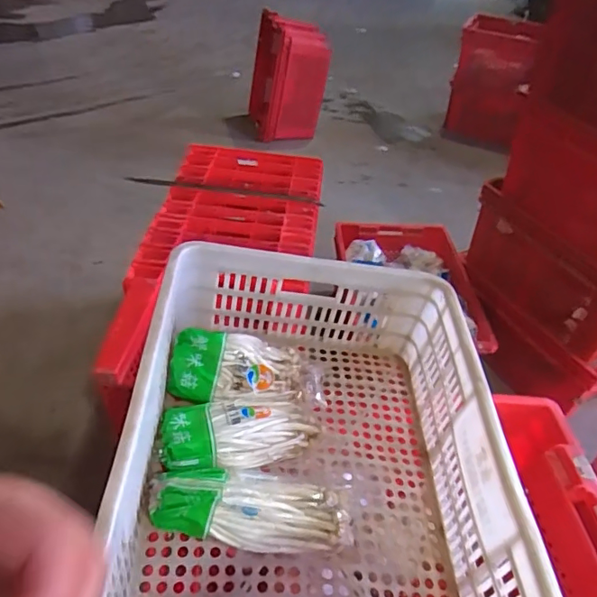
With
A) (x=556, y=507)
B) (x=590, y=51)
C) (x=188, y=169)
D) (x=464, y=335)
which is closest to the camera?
(x=464, y=335)

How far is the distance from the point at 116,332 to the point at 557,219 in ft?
3.972

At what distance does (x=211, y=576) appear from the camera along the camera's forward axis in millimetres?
560

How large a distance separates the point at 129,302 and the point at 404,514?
70.9 centimetres

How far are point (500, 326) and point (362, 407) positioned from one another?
106.0 centimetres

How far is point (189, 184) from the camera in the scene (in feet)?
4.813

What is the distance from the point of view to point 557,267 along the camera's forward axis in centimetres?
150.7

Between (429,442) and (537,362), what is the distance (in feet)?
3.392

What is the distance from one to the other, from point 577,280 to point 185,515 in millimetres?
1309

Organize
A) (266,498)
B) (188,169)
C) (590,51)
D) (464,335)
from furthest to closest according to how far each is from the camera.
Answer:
(188,169) > (590,51) > (464,335) > (266,498)

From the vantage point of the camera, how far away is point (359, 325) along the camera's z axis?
827 millimetres

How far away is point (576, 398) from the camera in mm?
1561

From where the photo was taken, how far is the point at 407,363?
83.3cm

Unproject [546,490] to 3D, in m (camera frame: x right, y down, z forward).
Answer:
(0.376, 0.290, 0.793)

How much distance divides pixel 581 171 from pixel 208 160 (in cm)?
102.6

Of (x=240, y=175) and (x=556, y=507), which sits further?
(x=240, y=175)

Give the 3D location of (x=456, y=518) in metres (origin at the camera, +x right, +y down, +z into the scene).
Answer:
(0.186, 0.259, 0.618)

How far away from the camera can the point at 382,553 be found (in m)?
0.607

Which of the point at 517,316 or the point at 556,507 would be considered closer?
the point at 556,507

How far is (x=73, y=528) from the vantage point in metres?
0.216

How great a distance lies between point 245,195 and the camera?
147.2 cm

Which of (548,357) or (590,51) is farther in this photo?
(548,357)

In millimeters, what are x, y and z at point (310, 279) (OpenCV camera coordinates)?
(18, -28, 761)
